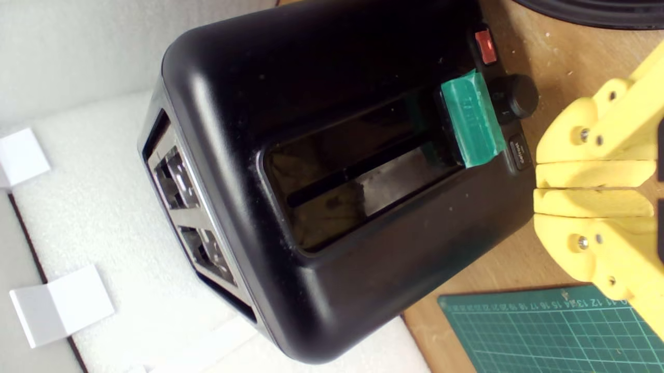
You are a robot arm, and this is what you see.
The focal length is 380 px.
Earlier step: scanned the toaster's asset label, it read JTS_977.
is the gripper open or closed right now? closed
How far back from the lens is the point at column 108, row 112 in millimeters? In camera coordinates, the point at column 108, row 112 has a depth of 600 mm.
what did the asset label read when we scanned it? The asset label read JTS_977.
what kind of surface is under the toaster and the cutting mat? They're on a brown, wood-look tabletop.
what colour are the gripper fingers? yellow
